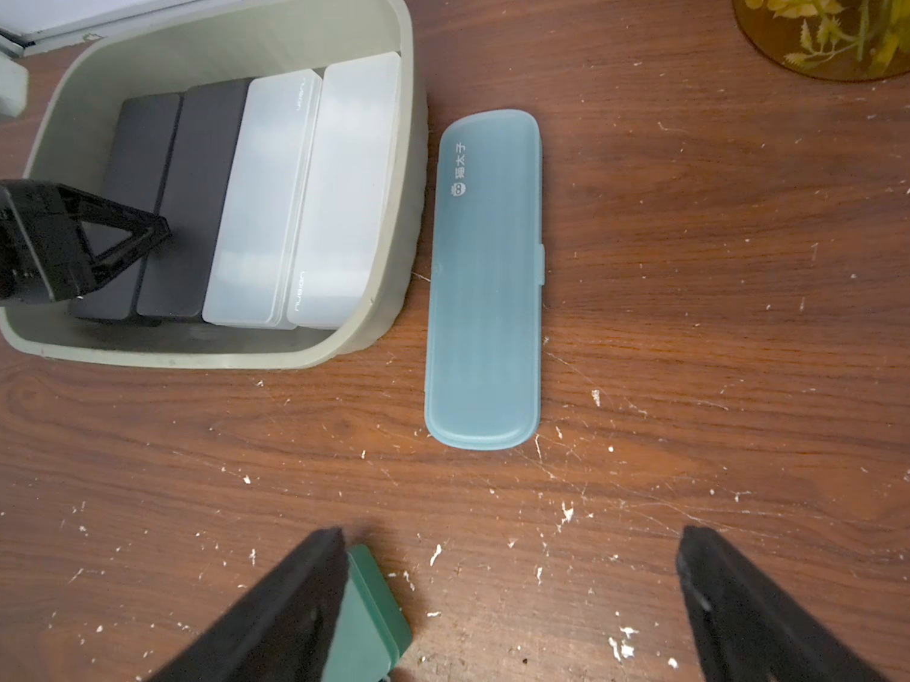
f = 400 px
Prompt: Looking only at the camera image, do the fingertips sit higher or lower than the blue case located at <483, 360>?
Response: Lower

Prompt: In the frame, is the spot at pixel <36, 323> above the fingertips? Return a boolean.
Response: True

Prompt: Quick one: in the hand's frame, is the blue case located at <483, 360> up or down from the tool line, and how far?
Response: Down 1.8 in

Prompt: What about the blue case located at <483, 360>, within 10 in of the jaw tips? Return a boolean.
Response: True

